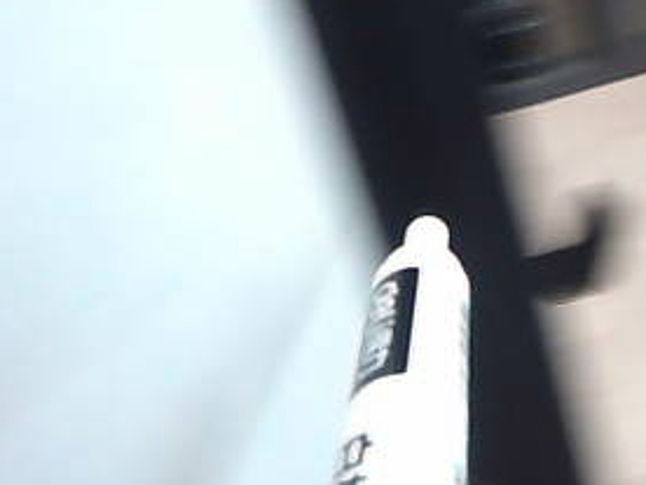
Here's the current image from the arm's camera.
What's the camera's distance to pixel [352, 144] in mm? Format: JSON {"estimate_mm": 213}
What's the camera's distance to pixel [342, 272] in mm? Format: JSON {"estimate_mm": 229}
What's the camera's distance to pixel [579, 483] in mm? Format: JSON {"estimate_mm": 243}
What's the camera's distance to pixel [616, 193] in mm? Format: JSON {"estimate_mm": 1940}
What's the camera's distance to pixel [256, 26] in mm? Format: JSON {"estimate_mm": 202}
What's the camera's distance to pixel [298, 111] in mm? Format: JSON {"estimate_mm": 211}
